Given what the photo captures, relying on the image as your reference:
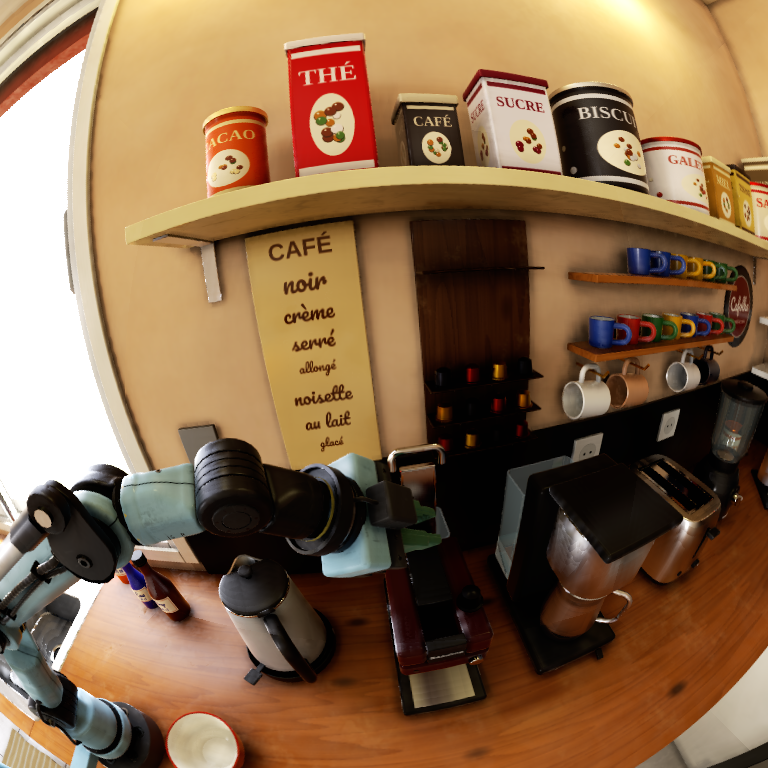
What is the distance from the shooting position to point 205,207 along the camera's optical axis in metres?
0.281

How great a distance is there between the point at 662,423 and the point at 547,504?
0.553 meters

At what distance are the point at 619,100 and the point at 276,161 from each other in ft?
1.771

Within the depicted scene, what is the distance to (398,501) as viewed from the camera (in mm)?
238

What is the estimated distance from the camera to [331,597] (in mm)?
608

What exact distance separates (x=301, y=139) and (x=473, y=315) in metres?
0.367

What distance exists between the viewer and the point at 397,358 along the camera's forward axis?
53.8cm

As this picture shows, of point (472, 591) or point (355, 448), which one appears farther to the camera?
point (355, 448)

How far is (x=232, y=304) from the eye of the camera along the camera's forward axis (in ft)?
1.569

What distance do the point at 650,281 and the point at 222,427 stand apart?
83.3 centimetres

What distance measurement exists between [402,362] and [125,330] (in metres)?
0.508

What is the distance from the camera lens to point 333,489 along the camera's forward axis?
223mm

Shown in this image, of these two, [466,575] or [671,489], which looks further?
[671,489]

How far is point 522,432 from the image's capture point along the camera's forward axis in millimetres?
558

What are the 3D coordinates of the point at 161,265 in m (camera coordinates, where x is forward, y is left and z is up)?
(0.439, 0.371, 0.198)

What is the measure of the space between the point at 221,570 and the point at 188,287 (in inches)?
25.74

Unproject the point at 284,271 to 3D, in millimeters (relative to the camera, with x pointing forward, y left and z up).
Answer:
(465, 151, 171)

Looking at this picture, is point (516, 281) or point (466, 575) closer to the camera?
point (466, 575)

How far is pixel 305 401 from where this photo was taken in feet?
1.767

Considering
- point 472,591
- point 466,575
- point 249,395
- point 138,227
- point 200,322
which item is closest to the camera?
point 138,227

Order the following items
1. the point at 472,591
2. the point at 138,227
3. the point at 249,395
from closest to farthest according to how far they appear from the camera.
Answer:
the point at 138,227, the point at 472,591, the point at 249,395

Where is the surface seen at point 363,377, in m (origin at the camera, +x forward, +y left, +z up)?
(0.535, 0.033, 0.011)

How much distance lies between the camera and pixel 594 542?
0.952 ft
